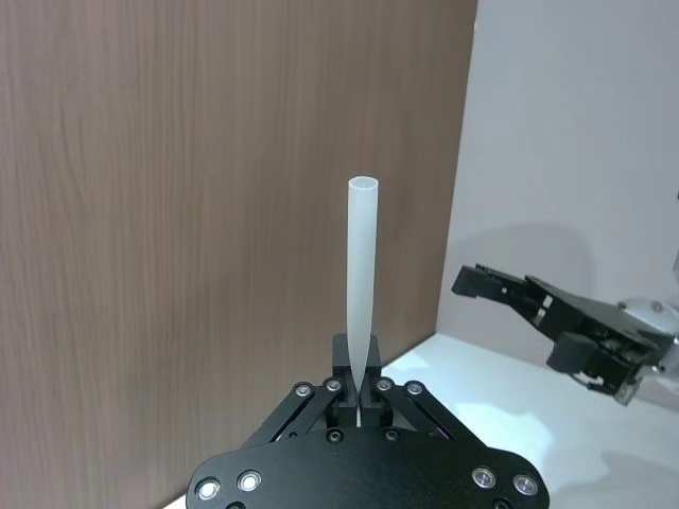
The point at x=188, y=256 or the point at x=597, y=143, which one's closer?
The point at x=188, y=256.
How far does the point at x=160, y=169 lie from the point of view of this shot?
337 millimetres.
how much farther is the point at x=464, y=218 compared to the point at x=242, y=345
338 millimetres.
What's the z-distance of the point at x=64, y=57 from the camera?
268 millimetres.
At what distance from the camera does the point at x=114, y=34 appear?
288 millimetres.
